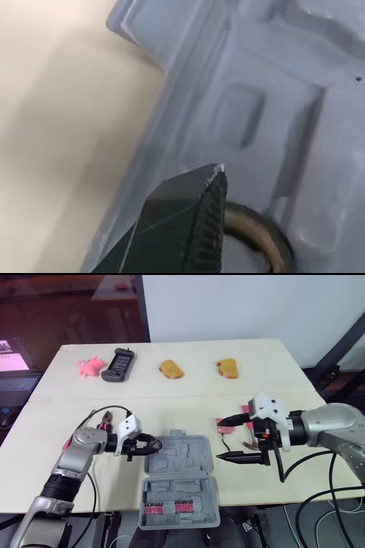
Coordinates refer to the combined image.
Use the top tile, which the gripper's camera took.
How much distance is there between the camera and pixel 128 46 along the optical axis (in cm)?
18.1

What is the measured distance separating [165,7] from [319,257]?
0.265 ft

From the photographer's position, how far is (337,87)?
0.512ft

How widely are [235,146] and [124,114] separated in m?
0.036

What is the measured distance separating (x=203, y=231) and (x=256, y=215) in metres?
0.066

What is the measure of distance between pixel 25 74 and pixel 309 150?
0.296 feet

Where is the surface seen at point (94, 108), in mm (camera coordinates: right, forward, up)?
(-26, 170, 8)

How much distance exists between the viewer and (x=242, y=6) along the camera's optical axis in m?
0.180

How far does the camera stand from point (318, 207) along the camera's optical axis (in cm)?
14.0

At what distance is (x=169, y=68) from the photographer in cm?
15.5

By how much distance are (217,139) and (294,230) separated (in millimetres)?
35

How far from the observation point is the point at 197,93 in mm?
160

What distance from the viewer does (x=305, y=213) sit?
0.453ft

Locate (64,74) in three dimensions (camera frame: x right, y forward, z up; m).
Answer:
(-0.036, 0.176, 0.019)

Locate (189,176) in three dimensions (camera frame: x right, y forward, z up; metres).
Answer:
(0.001, 0.089, -0.006)

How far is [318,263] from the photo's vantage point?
0.443 feet

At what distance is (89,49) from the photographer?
7.12 inches
